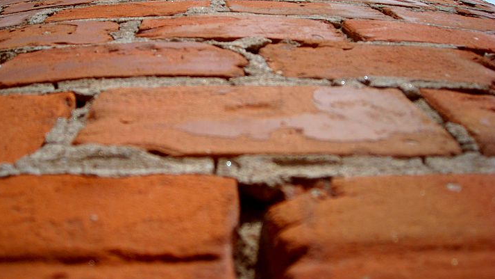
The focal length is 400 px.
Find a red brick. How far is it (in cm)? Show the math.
Location: (264, 122)
Edges: (89, 117), (450, 136)
Span in the image = sqrt((450 - 89)**2 + (136 - 117)**2) = 361 px
Real span ~ 20.0 cm
Distance = focal length * real span / span in the image = 400 * 20.0 / 361 = 22.2 cm
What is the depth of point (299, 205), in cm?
18.2
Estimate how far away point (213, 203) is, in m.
0.18
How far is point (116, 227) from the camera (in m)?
0.17
